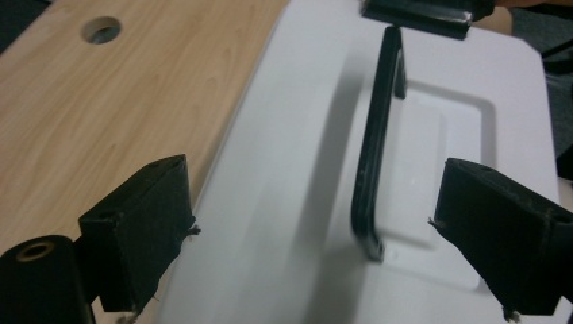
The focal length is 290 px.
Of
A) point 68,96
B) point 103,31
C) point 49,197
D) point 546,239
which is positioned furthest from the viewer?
point 103,31

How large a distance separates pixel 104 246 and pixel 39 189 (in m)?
0.31

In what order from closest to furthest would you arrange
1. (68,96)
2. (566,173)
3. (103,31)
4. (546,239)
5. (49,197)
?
(546,239) → (49,197) → (68,96) → (103,31) → (566,173)

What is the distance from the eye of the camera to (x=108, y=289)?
2.60 inches

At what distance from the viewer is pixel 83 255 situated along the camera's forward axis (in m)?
0.06

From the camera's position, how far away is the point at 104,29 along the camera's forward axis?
1.257 feet

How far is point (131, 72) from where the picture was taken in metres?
0.35

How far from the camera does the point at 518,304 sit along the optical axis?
0.07 m

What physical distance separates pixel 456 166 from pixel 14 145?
1.321 feet

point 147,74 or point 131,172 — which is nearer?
point 131,172

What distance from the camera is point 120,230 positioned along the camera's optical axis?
63 millimetres

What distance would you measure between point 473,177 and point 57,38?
1.562ft

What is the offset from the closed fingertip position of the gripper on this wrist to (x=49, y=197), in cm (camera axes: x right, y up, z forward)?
(-24.2, -2.7, 17.2)

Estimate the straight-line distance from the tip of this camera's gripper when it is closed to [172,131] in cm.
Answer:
24.9

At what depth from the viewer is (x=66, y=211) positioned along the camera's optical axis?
0.28m

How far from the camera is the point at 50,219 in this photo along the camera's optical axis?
0.28 meters

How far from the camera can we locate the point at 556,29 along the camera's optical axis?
51.73 inches

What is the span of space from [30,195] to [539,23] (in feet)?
6.12

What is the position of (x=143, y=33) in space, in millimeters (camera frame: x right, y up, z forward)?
(-185, 168, 378)

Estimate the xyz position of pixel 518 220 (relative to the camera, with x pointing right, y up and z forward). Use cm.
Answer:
(5.3, -1.3, 6.7)

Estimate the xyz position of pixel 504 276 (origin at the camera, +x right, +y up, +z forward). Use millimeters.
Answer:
(53, -28, 71)

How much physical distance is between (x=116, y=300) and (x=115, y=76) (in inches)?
13.88

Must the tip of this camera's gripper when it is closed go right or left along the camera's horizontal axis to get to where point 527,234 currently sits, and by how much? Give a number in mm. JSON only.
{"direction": "right", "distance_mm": 44}

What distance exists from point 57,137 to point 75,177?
0.183 ft

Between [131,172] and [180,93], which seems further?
[180,93]

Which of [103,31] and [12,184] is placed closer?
[12,184]

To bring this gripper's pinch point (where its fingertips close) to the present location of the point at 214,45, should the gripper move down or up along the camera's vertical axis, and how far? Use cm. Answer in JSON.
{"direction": "up", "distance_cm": 15.7}
